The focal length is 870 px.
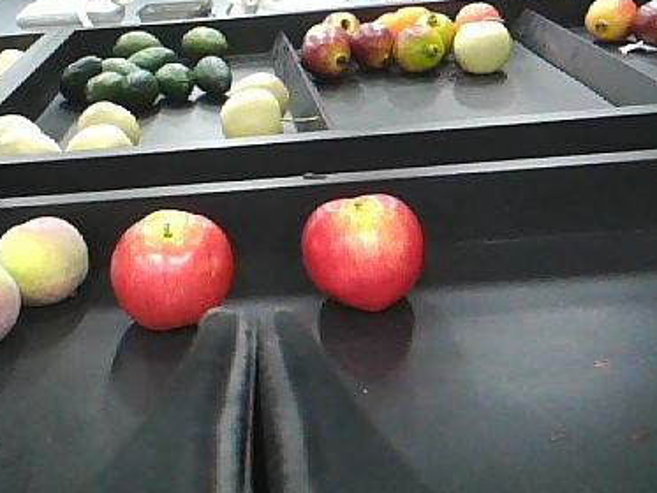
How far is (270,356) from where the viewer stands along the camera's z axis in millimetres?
104

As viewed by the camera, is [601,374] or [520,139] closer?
[601,374]

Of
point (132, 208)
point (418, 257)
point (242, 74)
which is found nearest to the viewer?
point (418, 257)

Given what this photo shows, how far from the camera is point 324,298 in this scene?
0.746m

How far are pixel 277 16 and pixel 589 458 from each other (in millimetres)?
1136

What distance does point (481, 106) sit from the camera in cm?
119.2

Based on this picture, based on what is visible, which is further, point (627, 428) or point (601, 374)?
point (601, 374)

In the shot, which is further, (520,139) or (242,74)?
(242,74)

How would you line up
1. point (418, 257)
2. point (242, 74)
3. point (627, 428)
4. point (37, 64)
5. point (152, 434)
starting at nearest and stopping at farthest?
point (152, 434), point (627, 428), point (418, 257), point (37, 64), point (242, 74)

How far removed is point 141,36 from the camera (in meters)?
1.486

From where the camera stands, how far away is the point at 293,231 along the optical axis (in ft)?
2.656

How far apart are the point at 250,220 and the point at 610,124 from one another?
0.385 metres

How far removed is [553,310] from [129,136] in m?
0.554

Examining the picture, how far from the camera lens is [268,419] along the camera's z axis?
9.8 centimetres

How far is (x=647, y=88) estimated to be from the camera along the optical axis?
1102mm

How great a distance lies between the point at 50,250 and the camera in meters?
0.728

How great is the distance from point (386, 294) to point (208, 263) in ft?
0.465

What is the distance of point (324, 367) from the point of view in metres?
0.101

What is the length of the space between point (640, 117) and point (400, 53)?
0.510 m

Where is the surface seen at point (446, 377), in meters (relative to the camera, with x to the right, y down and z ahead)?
(0.081, 0.091, 0.636)

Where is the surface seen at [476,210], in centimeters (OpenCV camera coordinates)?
(13.5, -3.4, 81.7)

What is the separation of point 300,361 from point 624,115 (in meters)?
0.871

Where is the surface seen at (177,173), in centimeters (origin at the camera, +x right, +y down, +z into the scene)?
(-15.8, -7.5, 89.5)
